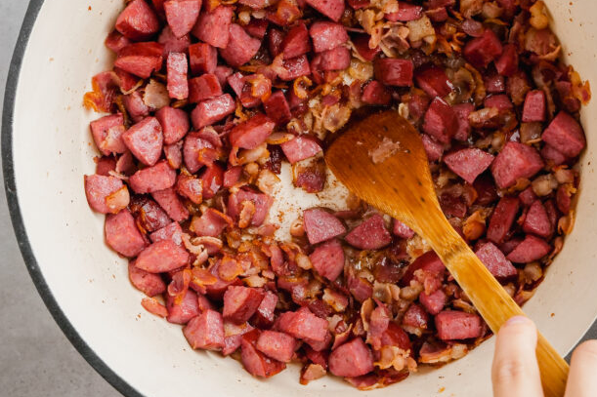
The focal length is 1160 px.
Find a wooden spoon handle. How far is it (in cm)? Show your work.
Pixel: (500, 311)
Endpoints: (430, 237), (565, 391)
Size in the image = √((565 − 430)² + (391 − 237)²) = 205 px
Actual size ≈ 8.3 cm
Distance = focal length × actual size / size in the image = 1160 × 8.3 / 205 = 47.0 cm
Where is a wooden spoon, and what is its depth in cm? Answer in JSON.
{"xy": [415, 203], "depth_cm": 53.3}
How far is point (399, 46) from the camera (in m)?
0.57
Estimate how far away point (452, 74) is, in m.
0.57
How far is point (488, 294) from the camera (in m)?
0.47
